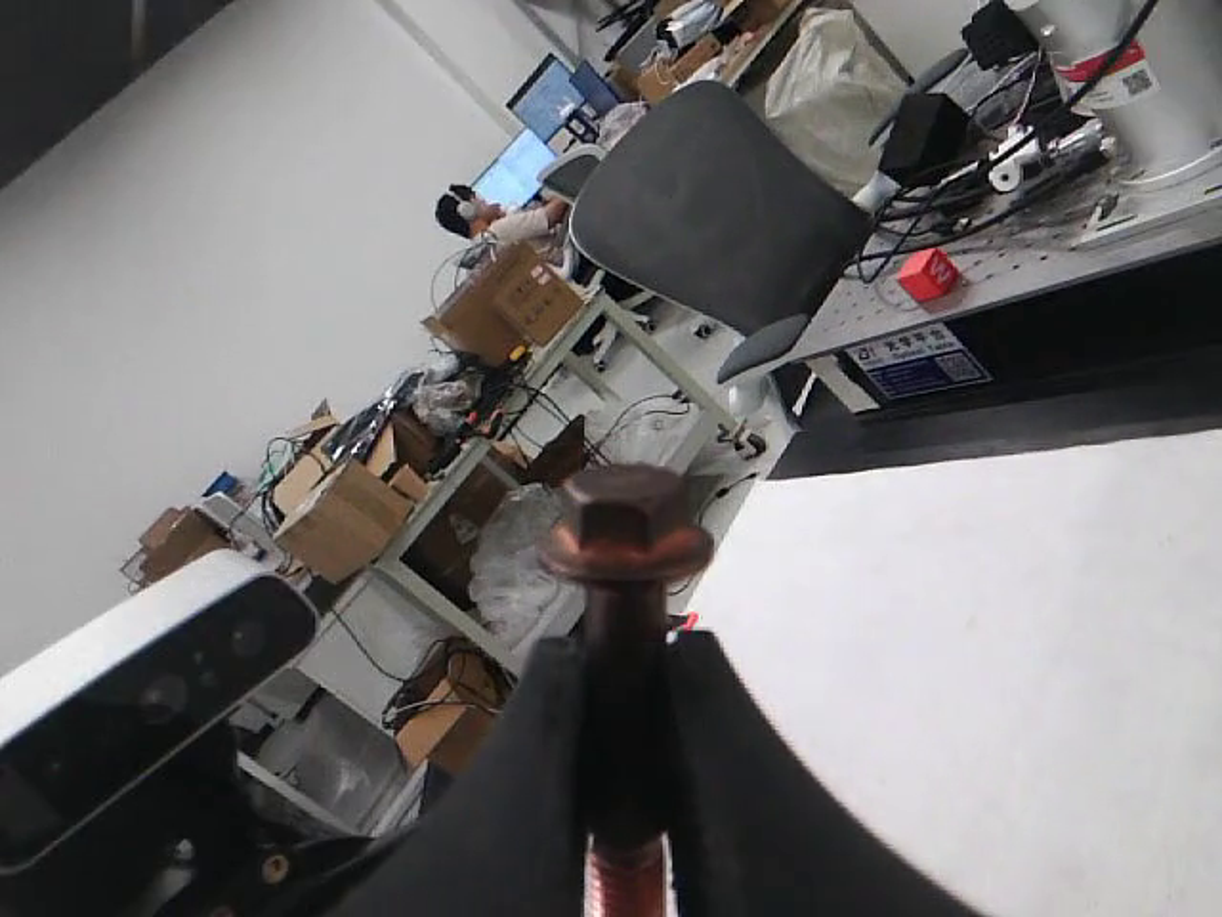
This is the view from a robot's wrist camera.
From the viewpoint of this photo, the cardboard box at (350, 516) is 2.26 metres away.
